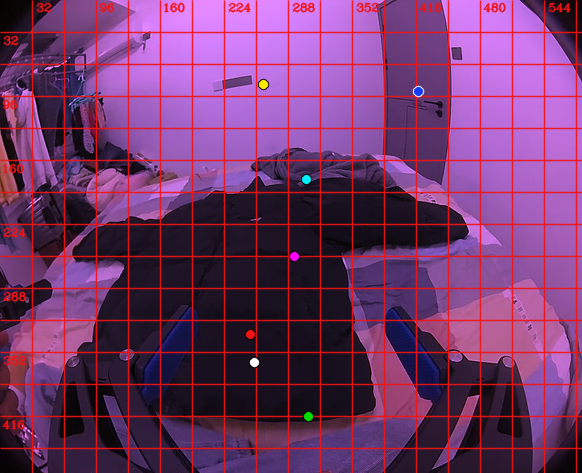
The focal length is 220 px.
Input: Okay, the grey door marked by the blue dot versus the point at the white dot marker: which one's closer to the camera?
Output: the point at the white dot marker
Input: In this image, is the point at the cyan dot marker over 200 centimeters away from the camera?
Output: No
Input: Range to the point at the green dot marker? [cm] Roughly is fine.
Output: I'd say 21 centimeters.
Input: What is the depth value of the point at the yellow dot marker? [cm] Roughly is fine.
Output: Roughly 156 centimeters.
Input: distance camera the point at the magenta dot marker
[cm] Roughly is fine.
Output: It's roughly 47 centimeters from the lens.
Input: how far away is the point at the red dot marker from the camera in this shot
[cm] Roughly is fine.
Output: Around 31 centimeters.
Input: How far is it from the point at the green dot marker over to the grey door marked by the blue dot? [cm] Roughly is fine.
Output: About 191 centimeters, straight-line.
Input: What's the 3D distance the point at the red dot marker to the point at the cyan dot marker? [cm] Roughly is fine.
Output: It's about 55 centimeters.
